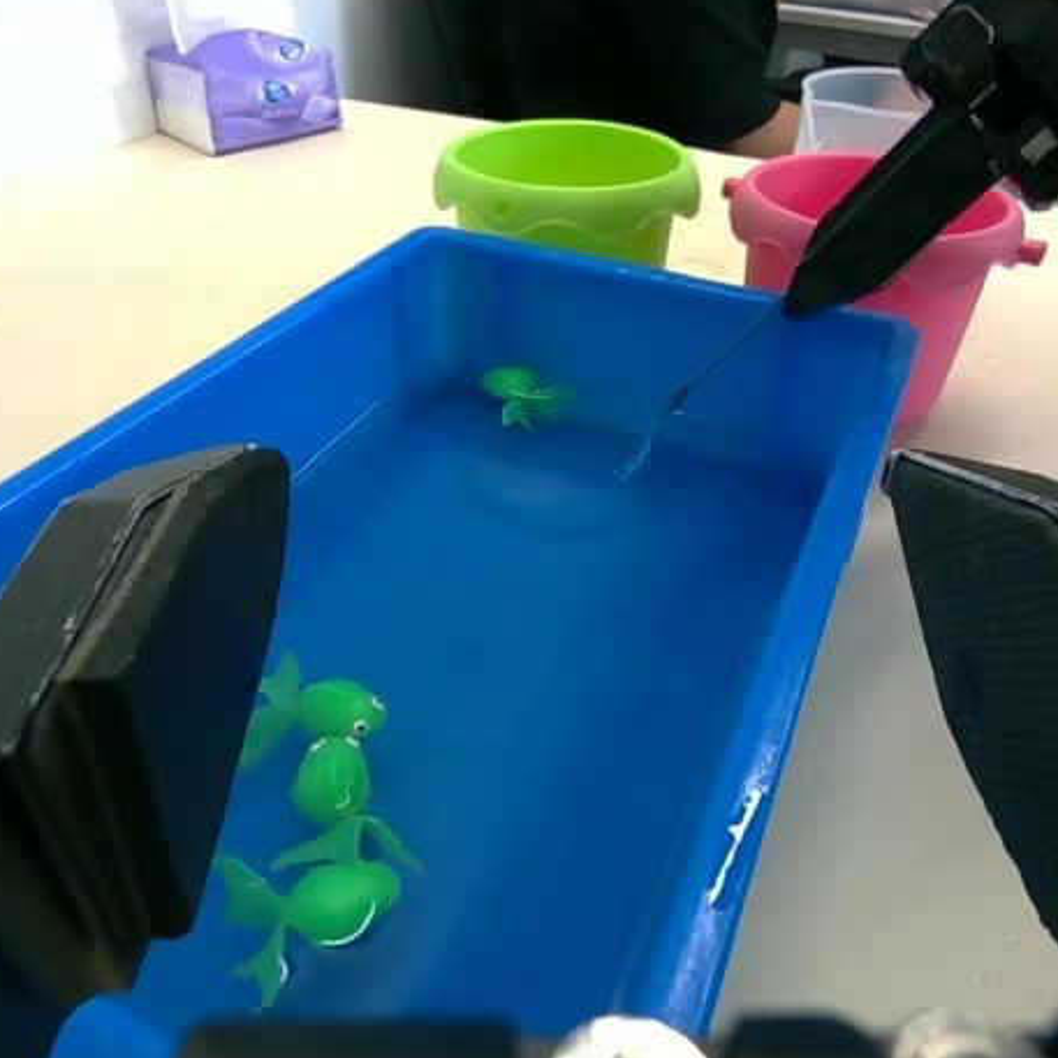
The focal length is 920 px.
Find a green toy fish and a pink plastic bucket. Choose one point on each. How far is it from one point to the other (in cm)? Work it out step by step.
Green toy fish: pixel (526, 399), depth ≈ 37.5 cm
Pink plastic bucket: pixel (994, 237), depth ≈ 28.4 cm
Offset in the image plane ≈ 15.4 cm
Depth offset = 37.5 - 28.4 = 9.1 cm
Total distance = √(offset in the image plane² + depth offset²) = √(15.4² + 9.1²) = 17.9 cm
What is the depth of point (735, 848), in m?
0.154
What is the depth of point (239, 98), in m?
0.697
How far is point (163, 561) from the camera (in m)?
0.065
